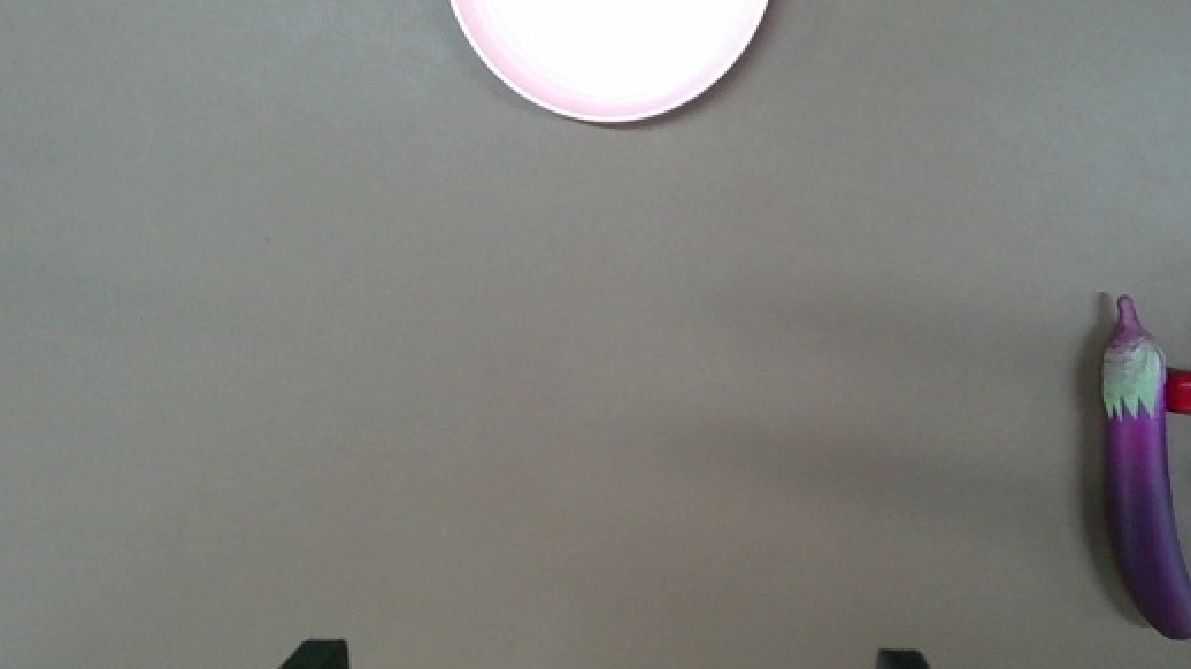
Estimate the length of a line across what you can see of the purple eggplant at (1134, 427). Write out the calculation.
Physical size: about 23.6 cm
Edges: (1117, 300), (1162, 633)
Size in pixels = sqrt((1162 - 1117)^2 + (633 - 300)^2) = 336 px
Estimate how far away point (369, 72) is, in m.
0.561
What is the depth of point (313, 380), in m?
0.612
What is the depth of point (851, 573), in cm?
63.9
